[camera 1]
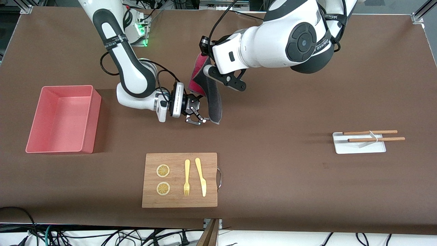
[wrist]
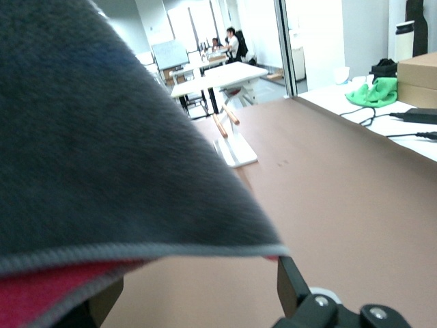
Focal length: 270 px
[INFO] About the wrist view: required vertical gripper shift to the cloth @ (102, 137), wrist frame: 77 mm up
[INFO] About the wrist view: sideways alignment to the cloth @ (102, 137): 41 mm left
